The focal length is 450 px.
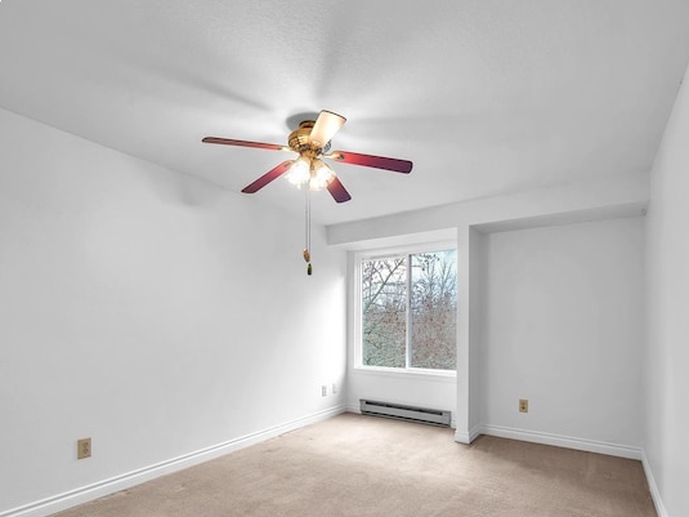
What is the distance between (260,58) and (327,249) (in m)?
3.31

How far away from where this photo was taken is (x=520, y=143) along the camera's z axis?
2.82 metres

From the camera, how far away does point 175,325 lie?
344 centimetres

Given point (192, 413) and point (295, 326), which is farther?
point (295, 326)

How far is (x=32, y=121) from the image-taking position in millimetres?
2680

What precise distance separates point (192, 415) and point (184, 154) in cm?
198

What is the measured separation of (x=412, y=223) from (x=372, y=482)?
2389 mm

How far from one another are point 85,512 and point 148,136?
2290 millimetres

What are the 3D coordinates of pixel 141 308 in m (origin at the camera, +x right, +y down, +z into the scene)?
(-1.44, 0.36, 3.21)

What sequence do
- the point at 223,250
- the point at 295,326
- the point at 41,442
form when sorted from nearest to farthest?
the point at 41,442, the point at 223,250, the point at 295,326

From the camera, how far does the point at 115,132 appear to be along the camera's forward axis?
2.81m

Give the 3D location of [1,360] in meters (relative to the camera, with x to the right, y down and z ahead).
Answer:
(-1.87, 0.56, 2.50)

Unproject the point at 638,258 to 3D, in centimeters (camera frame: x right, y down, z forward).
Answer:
(243, 0, 365)

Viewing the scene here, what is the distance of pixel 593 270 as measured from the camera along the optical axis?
3.84 metres

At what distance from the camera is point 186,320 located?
3513 millimetres

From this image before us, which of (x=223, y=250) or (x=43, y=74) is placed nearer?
(x=43, y=74)

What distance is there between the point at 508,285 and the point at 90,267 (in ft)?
11.4

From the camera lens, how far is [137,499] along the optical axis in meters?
2.86

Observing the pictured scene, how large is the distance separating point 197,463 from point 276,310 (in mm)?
1468

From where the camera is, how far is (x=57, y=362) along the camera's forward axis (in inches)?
107

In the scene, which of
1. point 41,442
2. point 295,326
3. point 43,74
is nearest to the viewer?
point 43,74

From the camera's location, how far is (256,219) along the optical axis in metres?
4.23

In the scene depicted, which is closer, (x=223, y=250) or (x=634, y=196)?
(x=634, y=196)
